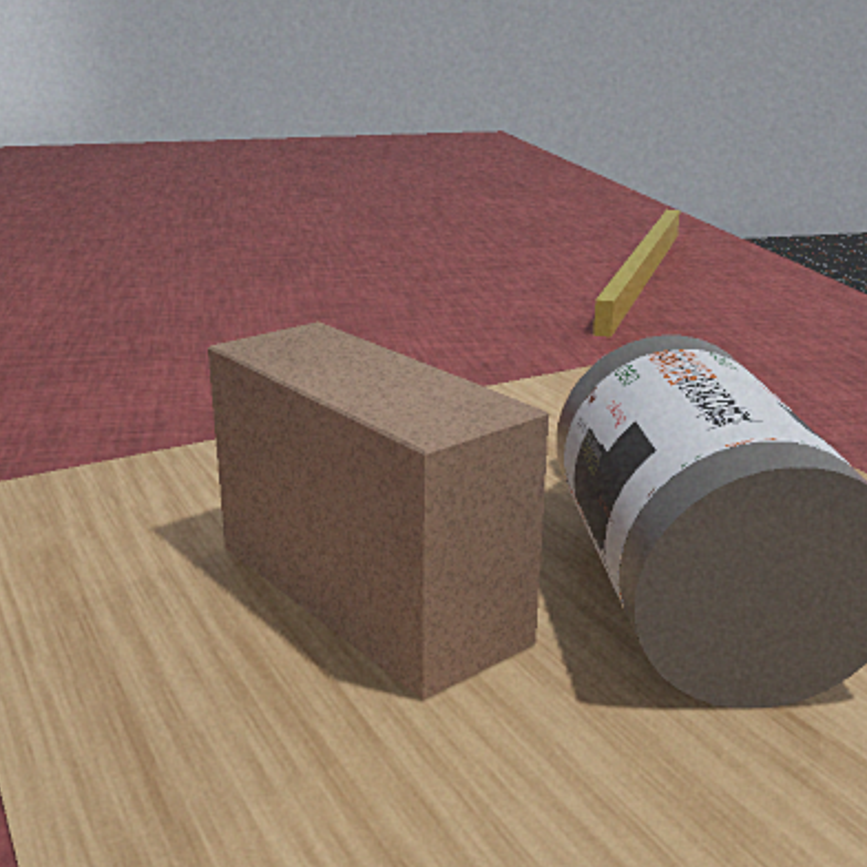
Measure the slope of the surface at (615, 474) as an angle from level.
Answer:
approximately 64°
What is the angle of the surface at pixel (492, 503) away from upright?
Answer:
approximately 0°
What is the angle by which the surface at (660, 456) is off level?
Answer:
approximately 42°
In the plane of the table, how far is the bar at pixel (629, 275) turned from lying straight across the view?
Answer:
approximately 71°
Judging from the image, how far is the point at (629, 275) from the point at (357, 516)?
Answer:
approximately 37.5 cm
